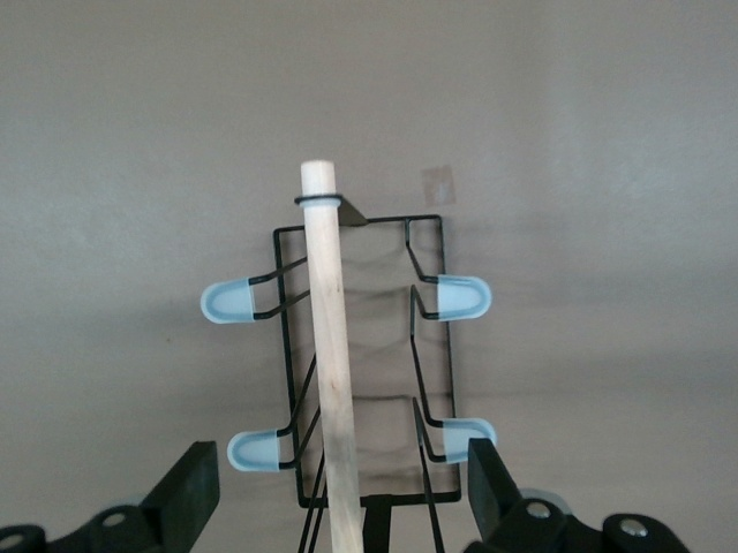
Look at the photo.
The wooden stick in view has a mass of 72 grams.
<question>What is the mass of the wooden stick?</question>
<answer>The wooden stick has a mass of 72 grams.</answer>
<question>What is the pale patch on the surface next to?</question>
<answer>The top of the black wire frame</answer>
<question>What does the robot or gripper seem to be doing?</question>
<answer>Reaching toward a wire rack</answer>
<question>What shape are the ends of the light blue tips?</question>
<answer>Rounded</answer>
<question>Could you estimate how far the point at (x=546, y=324) is from the camera, in inches?</question>
<answer>13.6</answer>
<question>So how far away from us is the point at (x=31, y=521) in this picture, in inches?</question>
<answer>15.2</answer>
